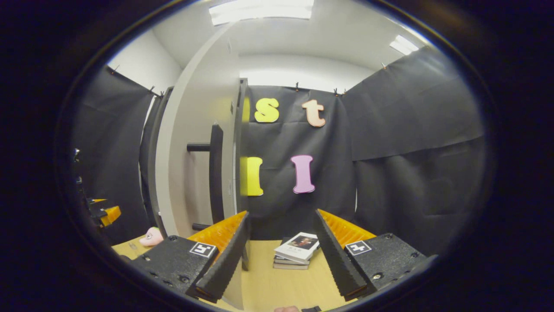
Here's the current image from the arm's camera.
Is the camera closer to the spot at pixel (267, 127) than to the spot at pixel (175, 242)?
no
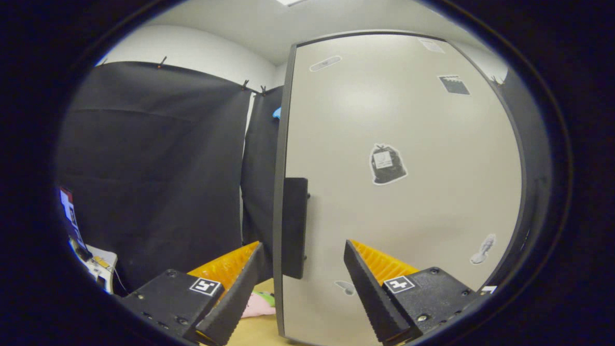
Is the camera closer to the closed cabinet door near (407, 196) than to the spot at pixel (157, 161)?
yes
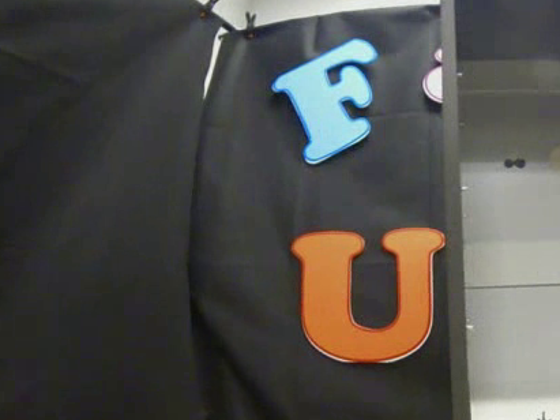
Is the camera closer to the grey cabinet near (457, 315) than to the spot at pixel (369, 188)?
yes
